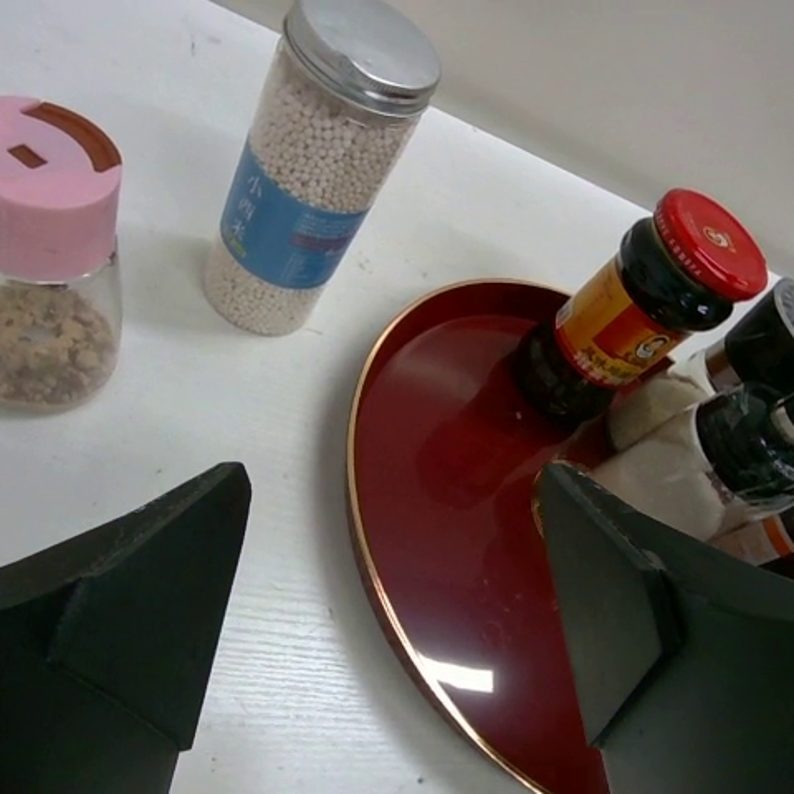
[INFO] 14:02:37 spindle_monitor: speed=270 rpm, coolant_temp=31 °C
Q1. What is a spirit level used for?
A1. It is used to check whether a surface is perfectly horizontal or vertical.

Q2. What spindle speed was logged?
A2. 270 rpm

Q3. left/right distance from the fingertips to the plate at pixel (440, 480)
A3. right by 20 millimeters

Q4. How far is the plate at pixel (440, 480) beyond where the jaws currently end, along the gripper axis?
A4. 99 millimeters

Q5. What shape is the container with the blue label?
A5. a tall cylinder

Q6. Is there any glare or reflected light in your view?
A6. Yes, a bright patch of light reflects off the glossy dark red surface near the bottom.

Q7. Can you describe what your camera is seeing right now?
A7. Between my two dark gripper fingers is a white tabletop with a dark red, gold-rimmed tray holding several bottles and jars, and two more containers stand to the left of it.

